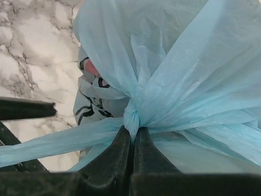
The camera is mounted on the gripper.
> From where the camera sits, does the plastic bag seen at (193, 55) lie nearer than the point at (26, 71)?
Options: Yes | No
Yes
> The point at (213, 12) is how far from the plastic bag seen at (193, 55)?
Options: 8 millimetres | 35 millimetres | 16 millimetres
35 millimetres
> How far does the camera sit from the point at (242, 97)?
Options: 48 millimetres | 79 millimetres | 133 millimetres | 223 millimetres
133 millimetres
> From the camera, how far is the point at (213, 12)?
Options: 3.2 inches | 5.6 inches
5.6 inches
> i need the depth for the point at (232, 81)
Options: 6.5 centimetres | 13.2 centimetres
13.2 centimetres
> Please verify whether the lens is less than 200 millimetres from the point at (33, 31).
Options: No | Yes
No
